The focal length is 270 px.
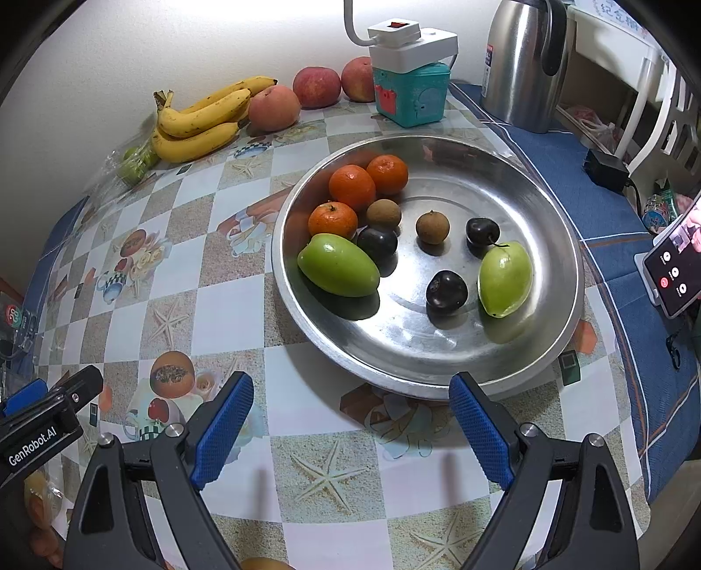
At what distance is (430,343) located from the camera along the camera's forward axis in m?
0.170

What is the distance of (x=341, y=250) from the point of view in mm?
168

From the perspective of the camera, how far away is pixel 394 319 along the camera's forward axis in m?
0.180

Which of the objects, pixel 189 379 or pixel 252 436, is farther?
pixel 189 379

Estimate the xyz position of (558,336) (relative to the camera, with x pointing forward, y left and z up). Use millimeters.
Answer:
(128, -129, -22)

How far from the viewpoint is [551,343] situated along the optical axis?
12.8 centimetres

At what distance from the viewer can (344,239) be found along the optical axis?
174 mm

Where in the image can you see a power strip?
[415, 51]

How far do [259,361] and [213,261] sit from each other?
10.8 cm

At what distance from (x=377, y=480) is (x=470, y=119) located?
1.392 ft

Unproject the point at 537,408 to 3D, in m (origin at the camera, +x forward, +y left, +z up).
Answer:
(0.139, -0.128, -0.072)

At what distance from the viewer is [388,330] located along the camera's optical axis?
177 mm

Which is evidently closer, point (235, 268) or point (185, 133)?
point (235, 268)

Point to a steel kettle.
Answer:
(524, 62)

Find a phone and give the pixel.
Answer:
(675, 272)

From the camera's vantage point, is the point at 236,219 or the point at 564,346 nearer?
the point at 564,346

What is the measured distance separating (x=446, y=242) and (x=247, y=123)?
1.205ft

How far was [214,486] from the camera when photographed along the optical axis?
0.455ft

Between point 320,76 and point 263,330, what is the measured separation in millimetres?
363

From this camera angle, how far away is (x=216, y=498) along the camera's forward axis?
0.135 m

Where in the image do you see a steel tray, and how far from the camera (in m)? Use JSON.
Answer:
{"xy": [548, 351], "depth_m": 0.125}
